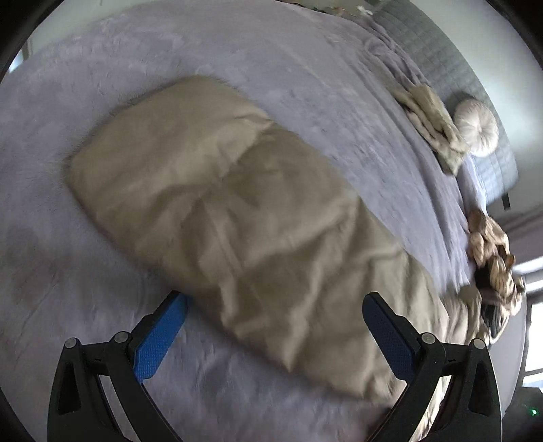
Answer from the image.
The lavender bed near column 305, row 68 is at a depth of 192 mm.
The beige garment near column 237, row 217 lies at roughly 113 mm from the camera.
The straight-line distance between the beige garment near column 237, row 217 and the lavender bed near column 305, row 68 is 213 mm.
